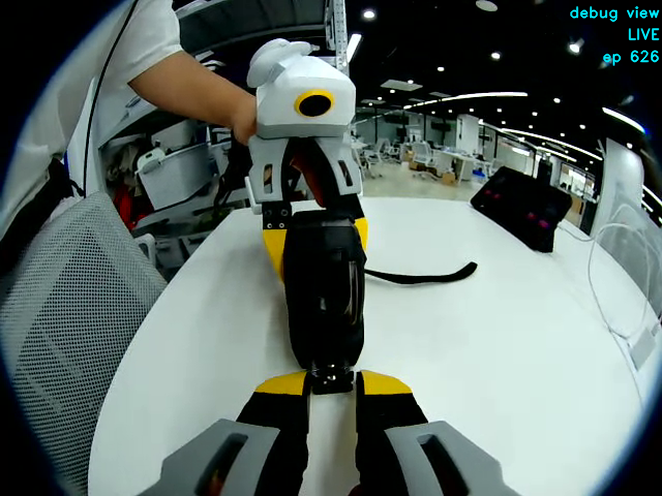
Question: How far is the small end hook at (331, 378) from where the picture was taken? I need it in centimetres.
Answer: 11.6

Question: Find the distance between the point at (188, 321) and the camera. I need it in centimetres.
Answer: 16.7

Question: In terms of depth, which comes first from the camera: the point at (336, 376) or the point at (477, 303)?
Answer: point at (336, 376)

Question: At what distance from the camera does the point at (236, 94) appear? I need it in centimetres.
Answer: 17.1

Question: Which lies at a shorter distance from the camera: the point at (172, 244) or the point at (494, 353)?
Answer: point at (494, 353)

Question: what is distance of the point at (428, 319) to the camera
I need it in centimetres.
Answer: 16.8

